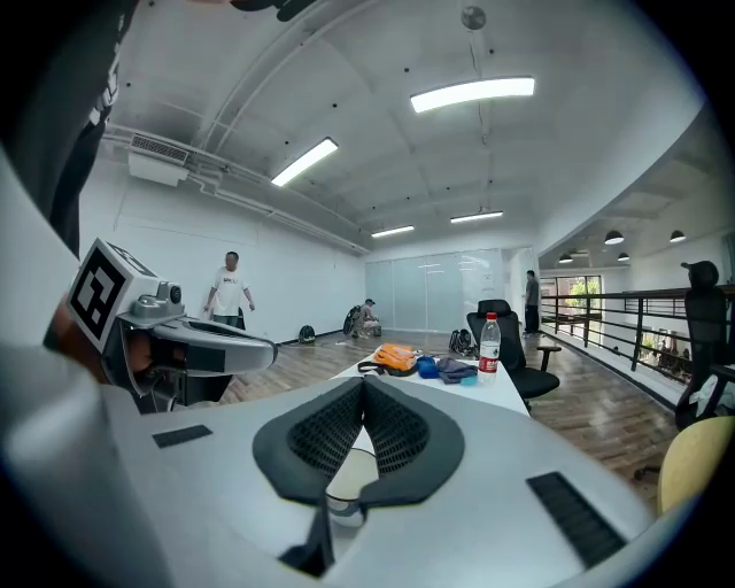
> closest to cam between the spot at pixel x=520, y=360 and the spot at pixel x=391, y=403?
The spot at pixel x=391, y=403 is closest.
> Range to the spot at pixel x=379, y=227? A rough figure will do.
Roughly 5.8 m from the viewpoint.
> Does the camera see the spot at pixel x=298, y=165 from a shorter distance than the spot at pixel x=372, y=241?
yes
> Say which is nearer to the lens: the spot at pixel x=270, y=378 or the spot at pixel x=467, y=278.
I'd say the spot at pixel x=270, y=378.
